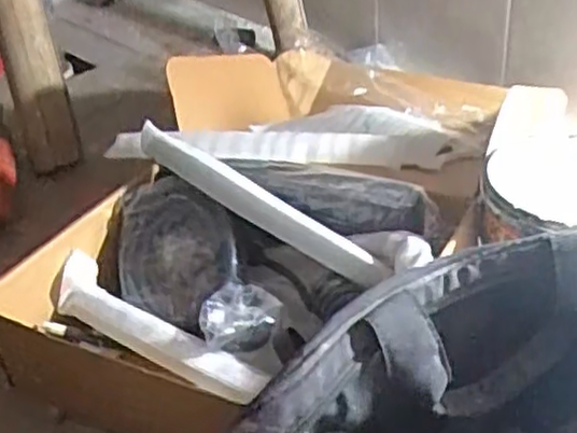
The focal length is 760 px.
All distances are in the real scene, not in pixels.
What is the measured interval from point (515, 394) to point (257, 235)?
341 mm

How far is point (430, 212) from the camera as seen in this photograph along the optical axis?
0.70m

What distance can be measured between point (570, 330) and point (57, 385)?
436 mm

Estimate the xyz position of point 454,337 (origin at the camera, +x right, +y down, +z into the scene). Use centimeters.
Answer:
(10.7, 7.8, 48.3)

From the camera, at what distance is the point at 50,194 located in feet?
3.42

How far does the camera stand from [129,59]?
136.5 centimetres

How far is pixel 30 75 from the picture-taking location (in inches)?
40.71

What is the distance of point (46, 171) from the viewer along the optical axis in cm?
106.4

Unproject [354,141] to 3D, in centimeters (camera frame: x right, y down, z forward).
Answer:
(7.4, -8.3, 84.0)

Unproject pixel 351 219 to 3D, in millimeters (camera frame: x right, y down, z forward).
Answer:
(62, 3, 746)

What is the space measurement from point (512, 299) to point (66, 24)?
4.125 ft

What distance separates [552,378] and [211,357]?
313 mm

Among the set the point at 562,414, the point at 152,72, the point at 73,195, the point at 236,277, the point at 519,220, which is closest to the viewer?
the point at 562,414

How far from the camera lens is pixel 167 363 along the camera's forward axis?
0.69 m

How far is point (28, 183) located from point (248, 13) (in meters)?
0.57

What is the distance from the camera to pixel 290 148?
32.10 inches

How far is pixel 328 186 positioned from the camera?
0.76m

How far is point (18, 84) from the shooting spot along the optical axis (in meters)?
1.06

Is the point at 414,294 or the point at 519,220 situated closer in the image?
the point at 414,294

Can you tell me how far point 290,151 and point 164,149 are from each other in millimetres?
133

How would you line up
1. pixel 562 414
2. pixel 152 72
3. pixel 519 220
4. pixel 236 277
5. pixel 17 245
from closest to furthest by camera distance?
1. pixel 562 414
2. pixel 519 220
3. pixel 236 277
4. pixel 17 245
5. pixel 152 72

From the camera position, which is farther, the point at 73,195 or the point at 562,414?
the point at 73,195
